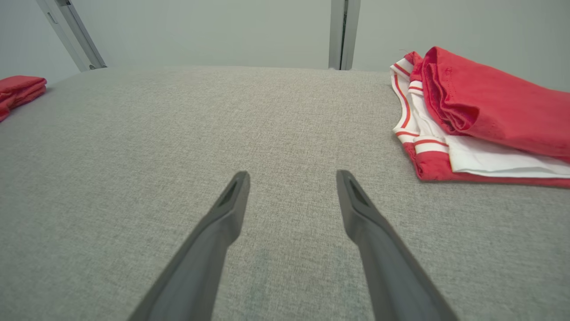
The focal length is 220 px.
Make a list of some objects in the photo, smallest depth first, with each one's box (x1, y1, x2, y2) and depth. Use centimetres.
- folded red garment: [403, 143, 570, 188], 16.7 cm
- folded red garment: [422, 47, 570, 162], 20.9 cm

